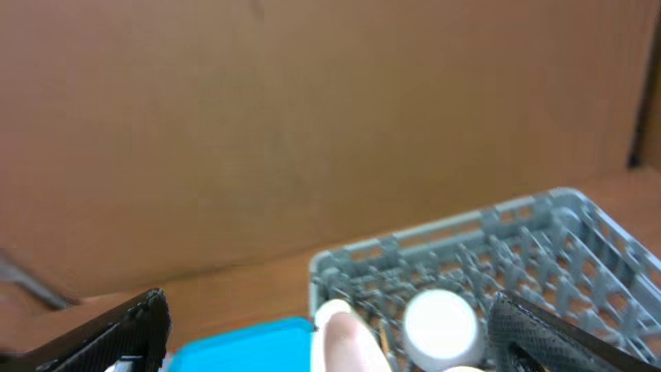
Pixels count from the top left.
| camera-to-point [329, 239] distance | 79.5 cm |
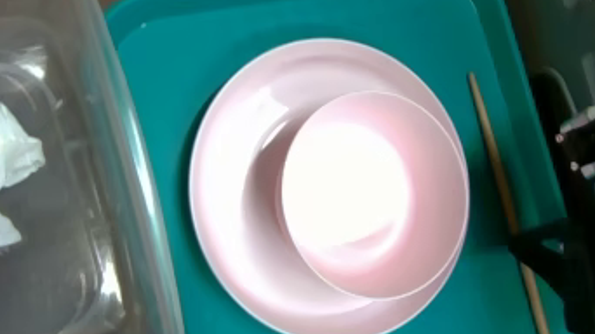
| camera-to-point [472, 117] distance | 41.1 cm |
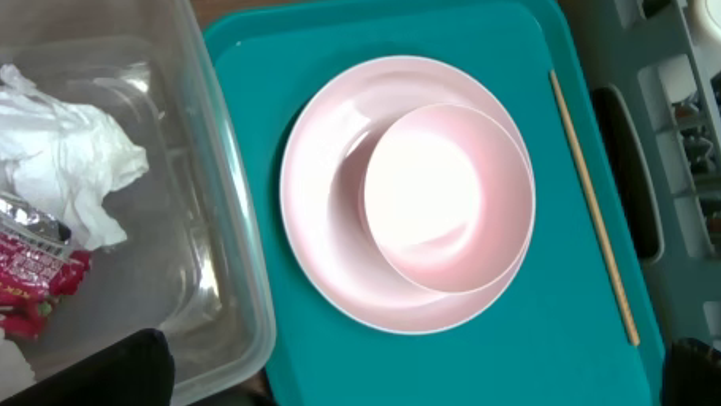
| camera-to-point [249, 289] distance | 23.1 cm |
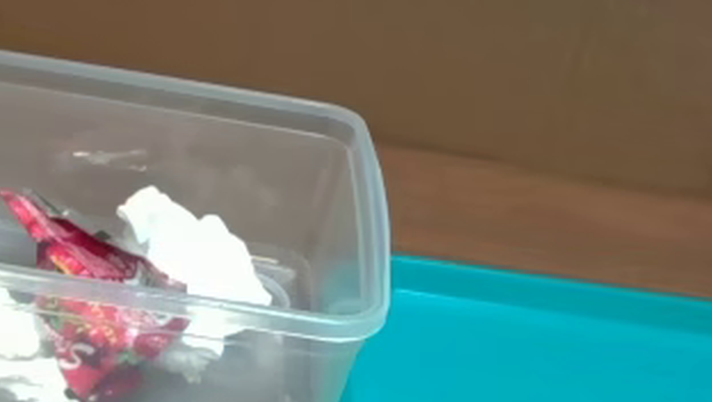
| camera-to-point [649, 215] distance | 60.9 cm |
